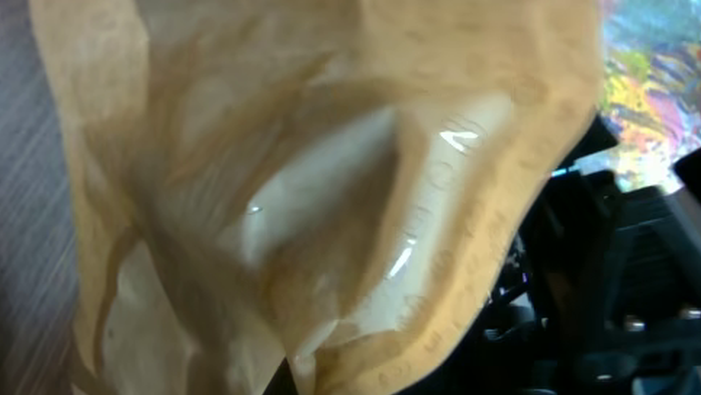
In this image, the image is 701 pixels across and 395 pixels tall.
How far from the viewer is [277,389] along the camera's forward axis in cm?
7.3

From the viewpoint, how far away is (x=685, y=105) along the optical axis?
252.9 cm

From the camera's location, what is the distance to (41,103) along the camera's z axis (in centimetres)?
16.9

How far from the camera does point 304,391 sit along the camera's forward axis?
0.073 metres

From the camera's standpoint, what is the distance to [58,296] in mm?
160

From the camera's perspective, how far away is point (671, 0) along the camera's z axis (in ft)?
7.092

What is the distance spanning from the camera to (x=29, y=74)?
0.167m

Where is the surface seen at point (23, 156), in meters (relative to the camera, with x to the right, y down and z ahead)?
(-0.115, -0.015, 0.159)

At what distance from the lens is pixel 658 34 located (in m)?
2.278

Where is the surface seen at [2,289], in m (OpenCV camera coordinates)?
(-0.111, 0.029, 0.143)

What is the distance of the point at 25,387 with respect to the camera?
0.143 m
